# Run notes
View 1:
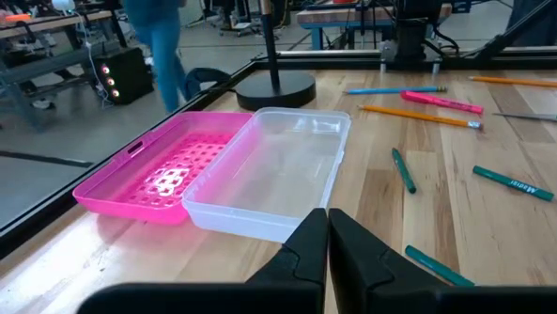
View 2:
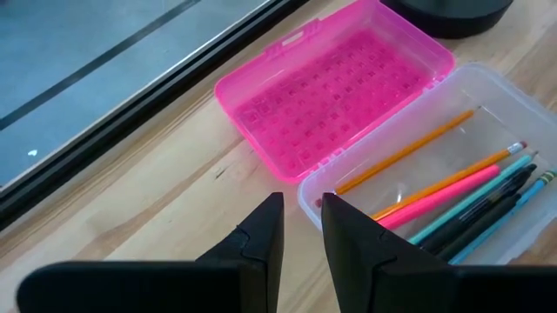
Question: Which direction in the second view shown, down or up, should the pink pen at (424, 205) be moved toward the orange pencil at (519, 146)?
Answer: Up.

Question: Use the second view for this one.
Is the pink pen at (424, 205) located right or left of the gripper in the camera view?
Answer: Right.

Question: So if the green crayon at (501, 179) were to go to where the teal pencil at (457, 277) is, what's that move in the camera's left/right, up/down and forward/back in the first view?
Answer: 9.1 cm left, 7.1 cm down and 8.8 cm back.

